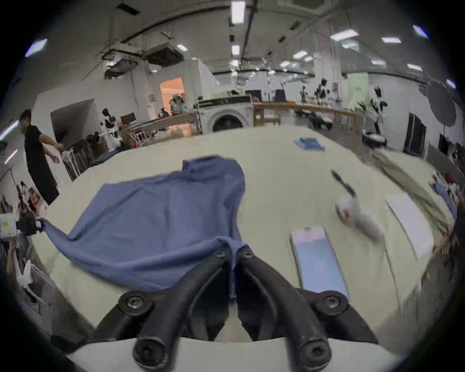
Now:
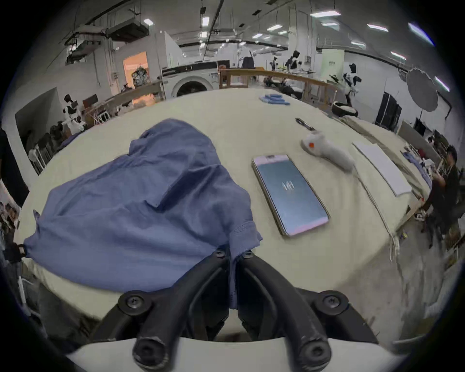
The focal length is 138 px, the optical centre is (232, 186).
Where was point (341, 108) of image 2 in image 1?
[370, 138]
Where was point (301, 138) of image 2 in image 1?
[336, 200]
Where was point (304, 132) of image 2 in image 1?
[340, 191]
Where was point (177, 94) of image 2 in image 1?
[214, 127]
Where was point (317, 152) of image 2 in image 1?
[351, 221]
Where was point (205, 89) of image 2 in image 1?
[241, 123]
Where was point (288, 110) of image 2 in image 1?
[323, 157]
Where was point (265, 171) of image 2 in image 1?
[302, 247]
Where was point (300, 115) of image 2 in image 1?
[335, 166]
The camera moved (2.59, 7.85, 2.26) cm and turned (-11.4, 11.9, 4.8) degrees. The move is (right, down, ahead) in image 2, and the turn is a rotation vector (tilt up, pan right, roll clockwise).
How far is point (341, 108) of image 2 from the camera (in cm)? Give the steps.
Match in image 1: (370, 138)
Lens distortion: too large to triangulate
Estimated depth: about 226.2 cm
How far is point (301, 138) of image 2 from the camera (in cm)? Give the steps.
Match in image 1: (336, 200)
Lens distortion: too large to triangulate
Estimated depth: about 31.5 cm
